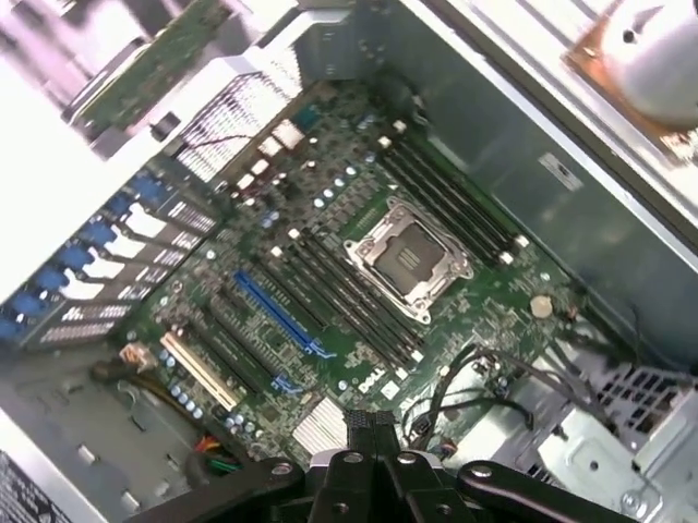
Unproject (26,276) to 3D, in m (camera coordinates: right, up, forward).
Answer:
(-0.178, -0.005, 0.235)

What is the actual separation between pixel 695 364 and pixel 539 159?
0.731 feet

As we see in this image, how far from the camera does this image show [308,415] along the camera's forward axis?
373 millimetres

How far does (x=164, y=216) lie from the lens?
295mm

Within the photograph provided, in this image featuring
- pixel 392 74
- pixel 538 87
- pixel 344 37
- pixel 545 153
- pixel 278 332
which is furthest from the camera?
pixel 278 332

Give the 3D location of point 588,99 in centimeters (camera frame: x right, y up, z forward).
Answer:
(23.9, 16.6, 42.2)

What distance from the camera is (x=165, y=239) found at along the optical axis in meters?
0.325

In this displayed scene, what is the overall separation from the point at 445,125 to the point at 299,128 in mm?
130

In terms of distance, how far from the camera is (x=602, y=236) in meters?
0.296

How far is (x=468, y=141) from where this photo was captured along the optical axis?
1.136ft

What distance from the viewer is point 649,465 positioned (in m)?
0.297

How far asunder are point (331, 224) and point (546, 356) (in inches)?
9.08

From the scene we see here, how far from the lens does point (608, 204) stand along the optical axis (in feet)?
0.844

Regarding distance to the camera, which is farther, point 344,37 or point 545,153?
point 344,37

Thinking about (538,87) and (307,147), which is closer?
(538,87)

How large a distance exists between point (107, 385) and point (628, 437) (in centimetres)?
39.4

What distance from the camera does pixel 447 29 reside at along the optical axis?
24.9 cm

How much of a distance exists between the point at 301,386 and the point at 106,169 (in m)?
0.232

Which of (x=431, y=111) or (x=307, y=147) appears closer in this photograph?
(x=431, y=111)

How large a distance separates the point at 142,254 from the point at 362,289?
180mm

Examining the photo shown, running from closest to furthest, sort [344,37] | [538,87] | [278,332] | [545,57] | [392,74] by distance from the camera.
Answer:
[538,87]
[344,37]
[392,74]
[278,332]
[545,57]

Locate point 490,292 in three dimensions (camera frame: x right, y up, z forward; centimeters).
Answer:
(12.8, -2.3, 38.5)

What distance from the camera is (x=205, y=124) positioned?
0.274 meters
